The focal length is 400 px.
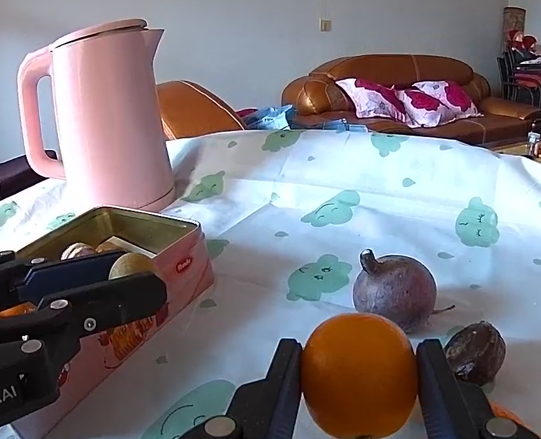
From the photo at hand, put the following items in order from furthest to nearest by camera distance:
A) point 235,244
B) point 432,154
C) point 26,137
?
point 26,137, point 432,154, point 235,244

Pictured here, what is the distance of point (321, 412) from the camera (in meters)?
0.104

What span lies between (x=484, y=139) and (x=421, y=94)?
1.844ft

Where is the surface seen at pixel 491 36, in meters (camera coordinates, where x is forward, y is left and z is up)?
(3.593, -2.299, 2.095)

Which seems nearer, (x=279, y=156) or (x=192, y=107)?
(x=279, y=156)

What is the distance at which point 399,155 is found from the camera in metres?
0.418

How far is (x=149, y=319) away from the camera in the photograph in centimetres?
26.1

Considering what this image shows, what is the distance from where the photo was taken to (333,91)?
2560 mm

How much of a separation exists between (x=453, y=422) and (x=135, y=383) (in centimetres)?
20.2

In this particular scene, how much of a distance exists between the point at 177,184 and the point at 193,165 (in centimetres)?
3.4

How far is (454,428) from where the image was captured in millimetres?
69

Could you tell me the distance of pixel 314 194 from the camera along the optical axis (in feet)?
1.435

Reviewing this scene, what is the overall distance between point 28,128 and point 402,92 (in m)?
2.595

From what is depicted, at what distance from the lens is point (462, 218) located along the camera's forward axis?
0.359 m

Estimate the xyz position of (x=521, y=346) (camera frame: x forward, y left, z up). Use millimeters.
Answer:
(201, -151, -78)

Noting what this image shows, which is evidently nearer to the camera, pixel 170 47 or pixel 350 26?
pixel 170 47

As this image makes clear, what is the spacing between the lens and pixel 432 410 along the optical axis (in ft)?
0.282

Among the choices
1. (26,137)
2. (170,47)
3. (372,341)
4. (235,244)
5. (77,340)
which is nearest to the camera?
(372,341)

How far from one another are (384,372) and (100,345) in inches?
7.48

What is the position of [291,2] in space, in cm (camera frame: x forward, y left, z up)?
(262.9, -8.0, 158.6)

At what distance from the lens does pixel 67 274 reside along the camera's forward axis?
16.5 centimetres

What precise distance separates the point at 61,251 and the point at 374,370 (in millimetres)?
332

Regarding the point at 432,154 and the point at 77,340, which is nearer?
the point at 77,340
